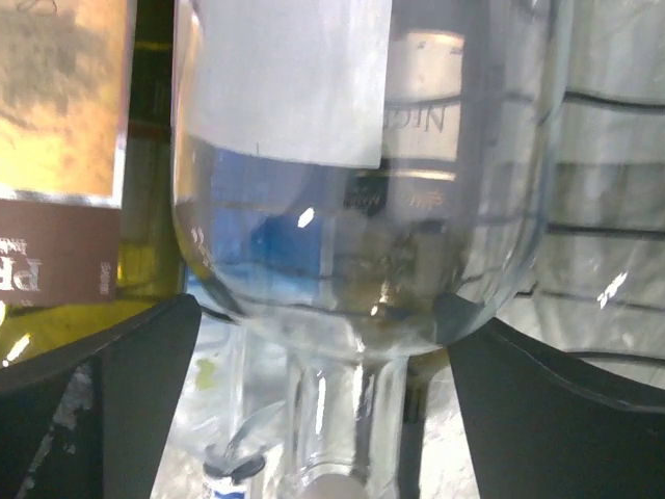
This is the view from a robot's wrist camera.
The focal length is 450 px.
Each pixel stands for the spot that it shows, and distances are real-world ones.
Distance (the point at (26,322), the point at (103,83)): 67 mm.
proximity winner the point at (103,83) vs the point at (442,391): The point at (103,83).
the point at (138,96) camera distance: 120 mm.
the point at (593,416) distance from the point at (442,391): 220 mm.
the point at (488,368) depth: 104 mm.
